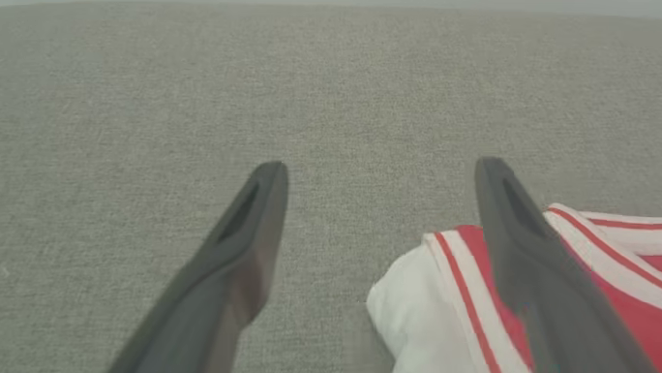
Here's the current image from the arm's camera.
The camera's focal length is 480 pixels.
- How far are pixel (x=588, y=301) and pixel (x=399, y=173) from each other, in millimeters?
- The distance is about 200 mm.
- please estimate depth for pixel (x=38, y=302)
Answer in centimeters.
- I'd say 22.7 cm.
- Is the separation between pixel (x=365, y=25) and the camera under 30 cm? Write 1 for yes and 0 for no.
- 0
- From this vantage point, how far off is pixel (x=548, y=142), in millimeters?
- About 277 mm.
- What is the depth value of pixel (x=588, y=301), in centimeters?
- 6.6 cm, roughly.
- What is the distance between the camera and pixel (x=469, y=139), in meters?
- 0.279 m or so.
